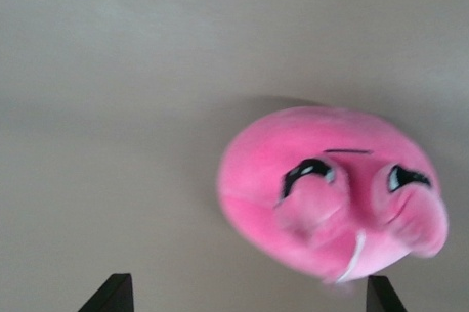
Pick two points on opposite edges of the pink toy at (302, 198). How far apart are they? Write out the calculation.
True size ≈ 17.2 cm
Edges: (228, 217), (431, 166)
Size in pixels = sqrt((431 - 228)^2 + (217 - 166)^2) = 209 px
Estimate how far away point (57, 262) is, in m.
0.439
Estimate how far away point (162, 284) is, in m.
0.447
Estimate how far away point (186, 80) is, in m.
0.396
